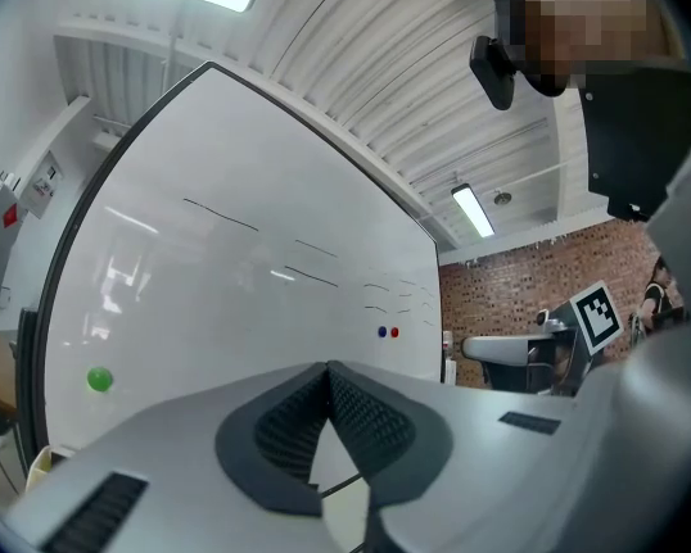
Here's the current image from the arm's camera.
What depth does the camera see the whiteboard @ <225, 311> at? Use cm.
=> 26.0 centimeters
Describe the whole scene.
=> A gripper with dark, textured fingers is in front of a large whiteboard with several short dark lines and a few round coloured magnets or dots on it. Behind it are a white corrugated ceiling with lights and a brick wall. On the right is some grey equipment with a black-and-white square marker, and part of a person can be seen.
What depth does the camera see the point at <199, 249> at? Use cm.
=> 24.2 centimeters
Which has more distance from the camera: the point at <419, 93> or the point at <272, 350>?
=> the point at <419, 93>
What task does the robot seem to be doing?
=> It seems to be working at the whiteboard, perhaps wiping off or drawing the dark lines, though the photo doesn't make it certain.
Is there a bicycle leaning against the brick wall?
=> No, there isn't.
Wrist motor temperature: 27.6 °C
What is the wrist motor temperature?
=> The wrist motor temperature is 27.6 °C.
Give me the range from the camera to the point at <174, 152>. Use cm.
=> 21.2 centimeters
